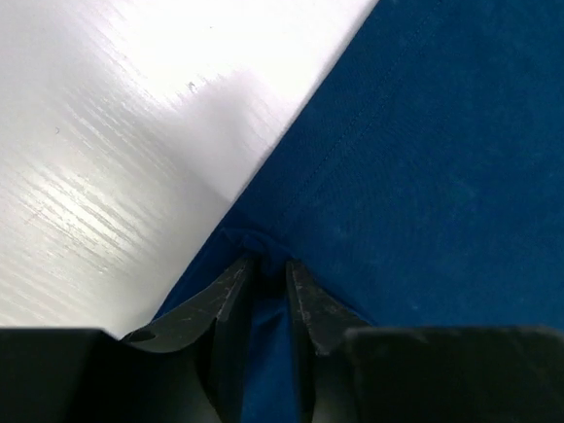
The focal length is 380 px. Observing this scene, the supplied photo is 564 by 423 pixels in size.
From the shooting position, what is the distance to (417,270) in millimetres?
168

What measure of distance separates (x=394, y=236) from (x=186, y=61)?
10.6 cm

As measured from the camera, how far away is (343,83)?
143 mm

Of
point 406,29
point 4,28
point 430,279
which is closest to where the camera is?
point 4,28

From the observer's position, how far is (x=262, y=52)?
5.36 inches

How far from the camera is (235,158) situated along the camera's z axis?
0.14 metres

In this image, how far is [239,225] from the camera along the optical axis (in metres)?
0.15

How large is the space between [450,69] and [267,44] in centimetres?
7.2

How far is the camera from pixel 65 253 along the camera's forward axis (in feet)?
0.46

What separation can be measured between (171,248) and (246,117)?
0.06 m

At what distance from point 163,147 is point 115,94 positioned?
0.02m

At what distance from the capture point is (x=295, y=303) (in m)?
0.10

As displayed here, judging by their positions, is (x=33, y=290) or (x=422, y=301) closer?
(x=33, y=290)

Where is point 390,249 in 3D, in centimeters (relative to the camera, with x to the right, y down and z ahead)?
(4.6, 1.6, 16.2)

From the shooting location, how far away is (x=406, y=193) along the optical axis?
0.16 meters

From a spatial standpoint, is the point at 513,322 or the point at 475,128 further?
the point at 513,322

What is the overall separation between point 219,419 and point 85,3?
0.13 m

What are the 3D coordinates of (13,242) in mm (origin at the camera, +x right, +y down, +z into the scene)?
(-96, 11, 134)

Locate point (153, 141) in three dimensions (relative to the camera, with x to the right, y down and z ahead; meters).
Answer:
(-0.046, -0.025, 0.136)

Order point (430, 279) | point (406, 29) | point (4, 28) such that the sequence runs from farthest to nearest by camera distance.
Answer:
point (430, 279), point (406, 29), point (4, 28)

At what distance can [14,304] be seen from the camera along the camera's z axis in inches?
5.48

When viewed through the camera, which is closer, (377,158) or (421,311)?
(377,158)

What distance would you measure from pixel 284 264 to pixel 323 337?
76 millimetres
